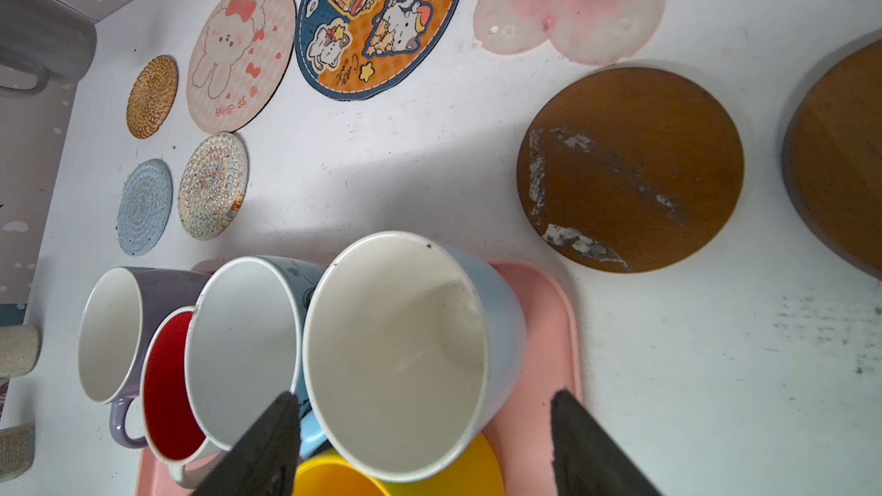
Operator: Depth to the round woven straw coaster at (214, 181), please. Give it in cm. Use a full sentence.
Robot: The range from the camera to the round woven straw coaster at (214, 181) is 37.8 cm.
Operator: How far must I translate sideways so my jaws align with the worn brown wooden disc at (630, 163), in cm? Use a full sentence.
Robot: Measured left/right from the fingertips, the worn brown wooden disc at (630, 163) sits 11.2 cm right.
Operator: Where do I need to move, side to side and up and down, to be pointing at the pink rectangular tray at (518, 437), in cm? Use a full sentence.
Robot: The horizontal and vertical correction to target the pink rectangular tray is 5.3 cm right and 11.5 cm down.
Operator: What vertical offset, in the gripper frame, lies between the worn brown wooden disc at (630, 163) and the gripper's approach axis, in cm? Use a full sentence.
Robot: On the wrist cam picture, the worn brown wooden disc at (630, 163) is away from where the fingers aim, vertically, by 1.6 cm up.
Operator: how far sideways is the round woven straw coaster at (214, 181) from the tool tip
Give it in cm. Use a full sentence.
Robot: To line the gripper up with the round woven straw coaster at (214, 181), it needs to move 21.8 cm left.
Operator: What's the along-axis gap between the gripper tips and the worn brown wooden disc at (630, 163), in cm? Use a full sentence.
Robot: The worn brown wooden disc at (630, 163) lies ahead of the gripper tips, along the gripper axis, by 12.6 cm.
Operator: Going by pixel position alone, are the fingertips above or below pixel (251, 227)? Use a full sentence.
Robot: The fingertips appear below pixel (251, 227) in the image.
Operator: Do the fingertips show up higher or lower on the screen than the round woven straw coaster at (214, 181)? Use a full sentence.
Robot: In the 2D image, the fingertips appear lower than the round woven straw coaster at (214, 181).
